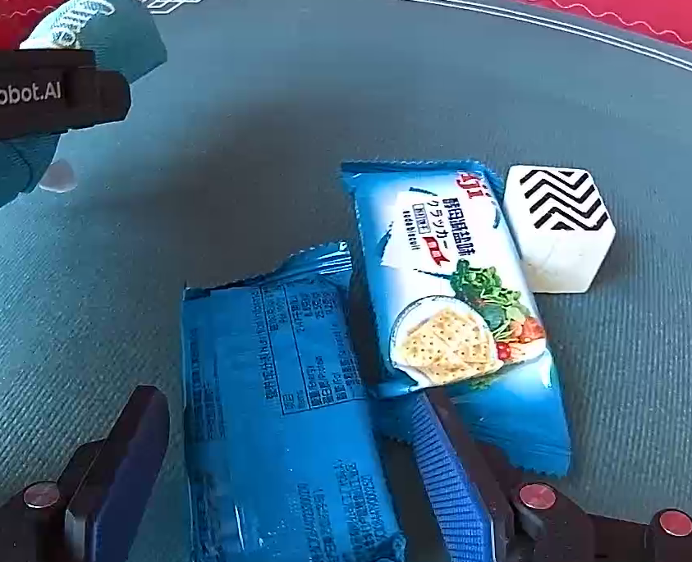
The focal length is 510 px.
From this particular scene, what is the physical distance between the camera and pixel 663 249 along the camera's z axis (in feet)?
0.588

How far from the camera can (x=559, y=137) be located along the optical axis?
22.3cm

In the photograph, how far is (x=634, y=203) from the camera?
19.6cm

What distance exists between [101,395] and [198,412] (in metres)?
0.046

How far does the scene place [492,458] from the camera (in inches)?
3.49

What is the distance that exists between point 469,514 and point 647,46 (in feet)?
1.199

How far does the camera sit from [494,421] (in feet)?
0.411

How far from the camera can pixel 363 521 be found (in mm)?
104

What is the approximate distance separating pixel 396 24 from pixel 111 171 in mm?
204

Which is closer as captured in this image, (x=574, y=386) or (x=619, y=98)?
(x=574, y=386)

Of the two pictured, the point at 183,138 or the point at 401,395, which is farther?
the point at 183,138

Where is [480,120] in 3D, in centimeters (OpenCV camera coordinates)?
(6.6, -7.6, 23.0)

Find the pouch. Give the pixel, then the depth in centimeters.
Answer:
(89, 35), 14.5 centimeters

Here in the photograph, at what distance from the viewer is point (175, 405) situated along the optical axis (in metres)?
0.142

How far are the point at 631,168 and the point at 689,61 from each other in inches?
7.22

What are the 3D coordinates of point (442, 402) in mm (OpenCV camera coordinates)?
(21, 26, 108)

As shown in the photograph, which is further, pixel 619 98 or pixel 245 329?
pixel 619 98

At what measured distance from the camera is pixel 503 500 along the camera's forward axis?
0.253ft
